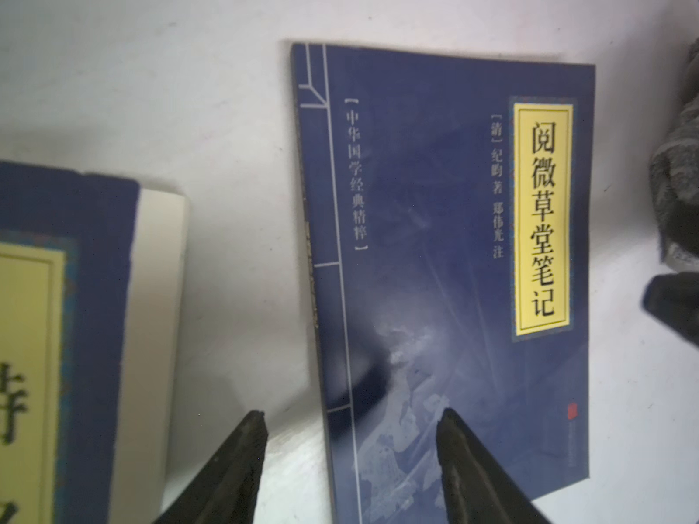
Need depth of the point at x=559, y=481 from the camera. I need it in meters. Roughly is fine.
0.16 meters.
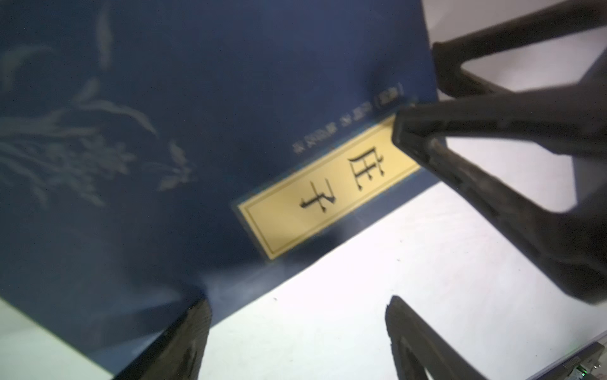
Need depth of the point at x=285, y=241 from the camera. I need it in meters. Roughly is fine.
0.10 meters.
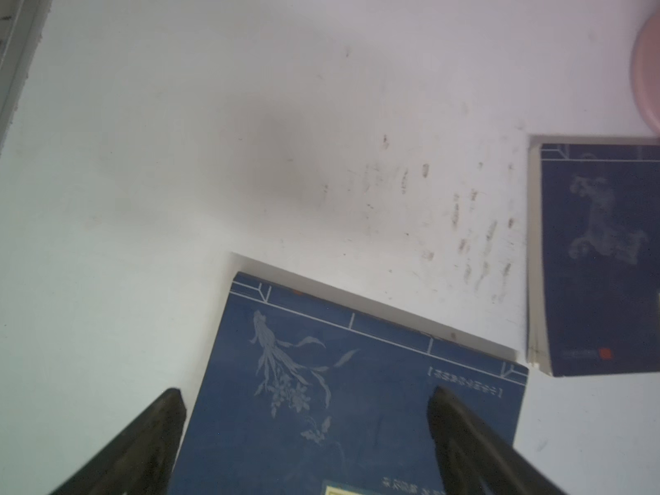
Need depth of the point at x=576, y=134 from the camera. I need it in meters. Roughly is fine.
0.19 meters.
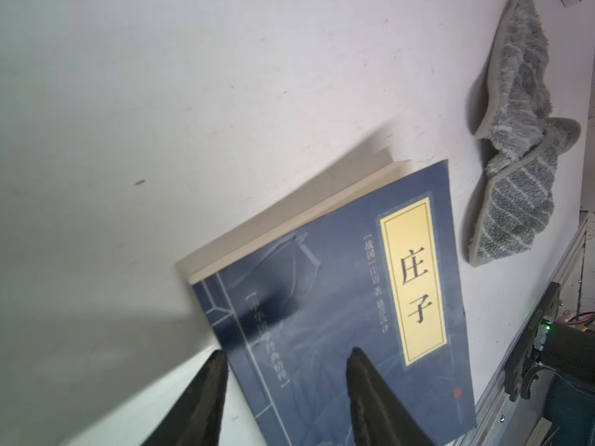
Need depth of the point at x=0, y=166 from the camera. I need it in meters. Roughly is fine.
0.06 meters.
